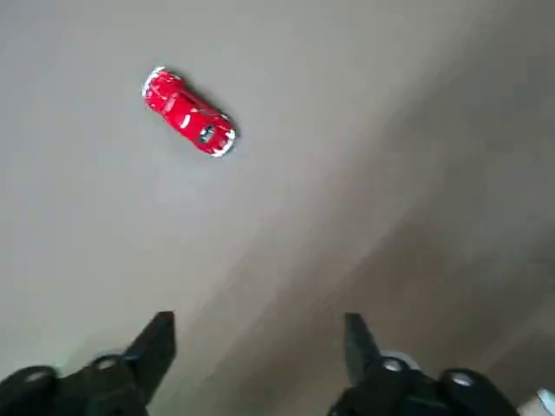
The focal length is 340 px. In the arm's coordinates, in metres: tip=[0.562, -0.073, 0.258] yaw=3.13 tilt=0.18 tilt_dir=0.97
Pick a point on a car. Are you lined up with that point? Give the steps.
Car: at (188, 112)
Going straight down, the gripper lands at: (296, 197)
Gap right in the picture ≈ -0.117 m
Gap up in the picture ≈ 0.099 m
Picture right, in the arm's axes = (cos(yaw), sin(yaw)) = (cos(3.13), sin(3.13)) = (-1.000, 0.012)
Picture up, in the arm's axes = (-sin(yaw), cos(yaw)) = (-0.012, -1.000)
Move = gap right * picture right + gap up * picture up = -0.117 * (-1.000, 0.012) + 0.099 * (-0.012, -1.000) = (0.116, -0.100) m
Target = tip + move = (0.562, -0.073) + (0.116, -0.100) = (0.678, -0.173) m
Distance to move = sqrt(0.116^2 + (-0.100)^2) = 0.153 m
Lined up (within 0.02 m)? 0.153 >= 0.02, so no
